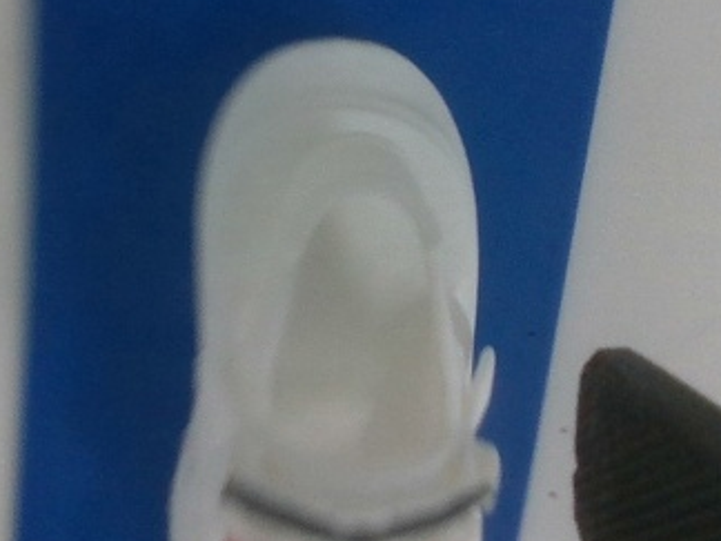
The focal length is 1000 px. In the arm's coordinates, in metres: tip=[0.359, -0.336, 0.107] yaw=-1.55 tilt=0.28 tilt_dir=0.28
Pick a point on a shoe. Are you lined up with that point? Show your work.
Shoe: at (368, 328)
Spot straight below the gripper: (298, 309)
Gap right in the picture ≈ 0.013 m
Gap up in the picture ≈ -0.004 m
Picture right, in the arm's axes = (cos(yaw), sin(yaw)) = (cos(-1.55), sin(-1.55)) = (0.021, -1.000)
Picture up, in the arm's axes = (-sin(yaw), cos(yaw)) = (1.000, 0.021)
Move = gap right × picture right + gap up × picture up = 0.013 × (0.021, -1.000) + (-0.004) × (1.000, 0.021) = (-0.004, -0.013) m
Goal = tip + move = (0.359, -0.336) + (-0.004, -0.013) = (0.355, -0.349) m
Length of the move = √((-0.004)² + (-0.013)²) = 0.014 m
Lined up (within 0.02 m)? 0.014 < 0.02, so yes
